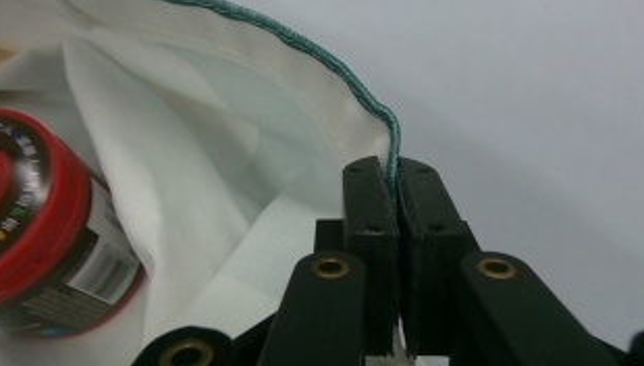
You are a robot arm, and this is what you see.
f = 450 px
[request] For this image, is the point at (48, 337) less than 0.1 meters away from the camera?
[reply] no
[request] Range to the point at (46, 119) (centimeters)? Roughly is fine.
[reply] about 23 centimeters
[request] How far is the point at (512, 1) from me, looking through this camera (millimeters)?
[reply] about 268 millimeters
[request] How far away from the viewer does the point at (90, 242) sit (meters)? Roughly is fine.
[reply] about 0.16 meters
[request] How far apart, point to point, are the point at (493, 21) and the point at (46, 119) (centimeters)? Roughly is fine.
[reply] about 25 centimeters
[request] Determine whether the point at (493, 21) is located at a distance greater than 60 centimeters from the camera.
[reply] no
